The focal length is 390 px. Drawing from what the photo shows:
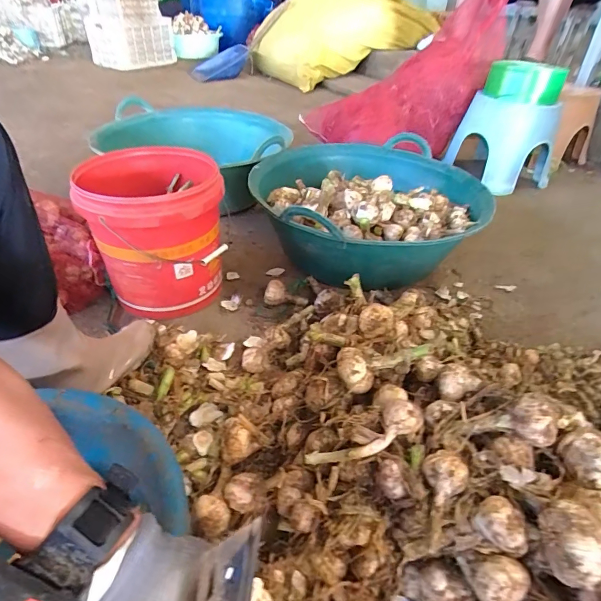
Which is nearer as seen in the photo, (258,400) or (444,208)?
(258,400)

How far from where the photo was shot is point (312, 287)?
0.883 meters

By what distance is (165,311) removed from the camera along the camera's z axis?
2.570 feet

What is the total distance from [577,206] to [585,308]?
730 mm

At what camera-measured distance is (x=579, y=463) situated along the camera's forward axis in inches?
15.56

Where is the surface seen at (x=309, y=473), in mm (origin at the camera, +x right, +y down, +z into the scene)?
(11, 214, 487)

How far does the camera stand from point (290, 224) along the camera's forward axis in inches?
30.09

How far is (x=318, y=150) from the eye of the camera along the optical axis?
1.117m

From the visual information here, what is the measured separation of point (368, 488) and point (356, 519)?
45mm

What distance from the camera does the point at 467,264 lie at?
100.7 cm

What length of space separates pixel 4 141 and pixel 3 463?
29.9cm

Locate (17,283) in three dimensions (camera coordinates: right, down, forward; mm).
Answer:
(-300, -17, 417)

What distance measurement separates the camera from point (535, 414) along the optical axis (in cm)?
40.2

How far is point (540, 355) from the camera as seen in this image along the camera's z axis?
0.718 metres

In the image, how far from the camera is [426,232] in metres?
0.794

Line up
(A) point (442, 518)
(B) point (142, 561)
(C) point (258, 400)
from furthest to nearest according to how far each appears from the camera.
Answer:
1. (C) point (258, 400)
2. (A) point (442, 518)
3. (B) point (142, 561)

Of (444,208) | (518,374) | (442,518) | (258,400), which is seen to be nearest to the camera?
(442,518)

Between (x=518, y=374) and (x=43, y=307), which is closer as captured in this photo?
(x=43, y=307)

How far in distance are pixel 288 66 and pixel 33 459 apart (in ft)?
9.304

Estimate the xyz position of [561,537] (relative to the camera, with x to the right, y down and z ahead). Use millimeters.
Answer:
(217, 197, 327)

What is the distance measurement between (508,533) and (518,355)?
0.421 meters

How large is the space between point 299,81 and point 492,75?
1.565 m
